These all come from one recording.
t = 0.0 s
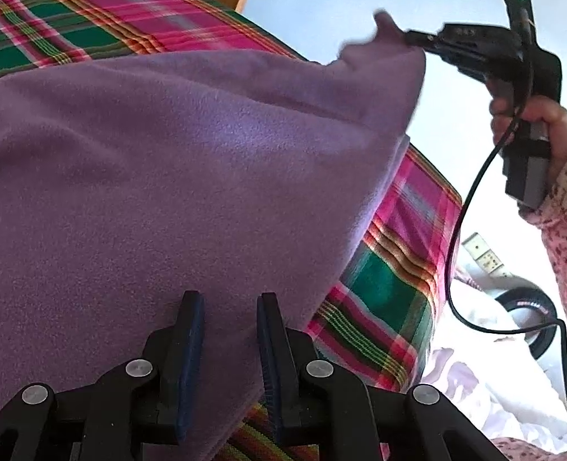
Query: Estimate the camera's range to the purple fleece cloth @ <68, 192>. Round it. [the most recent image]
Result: 5 in.
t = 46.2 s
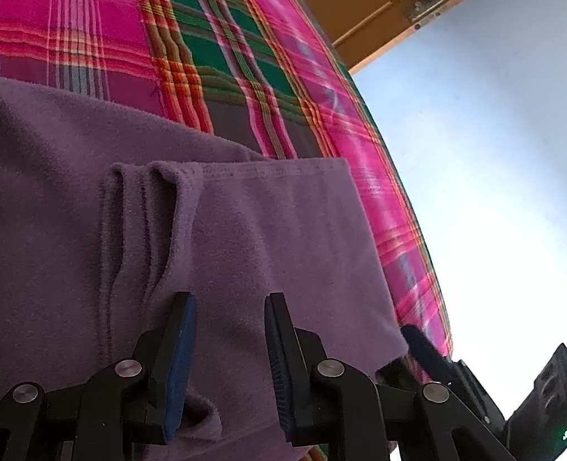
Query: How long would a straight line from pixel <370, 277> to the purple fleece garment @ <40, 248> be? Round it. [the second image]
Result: 7 in.
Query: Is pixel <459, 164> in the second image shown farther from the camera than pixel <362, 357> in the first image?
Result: Yes.
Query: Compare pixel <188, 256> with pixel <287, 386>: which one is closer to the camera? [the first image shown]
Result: Pixel <287, 386>.
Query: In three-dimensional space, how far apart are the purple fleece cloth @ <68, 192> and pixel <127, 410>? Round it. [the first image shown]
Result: 4 in.
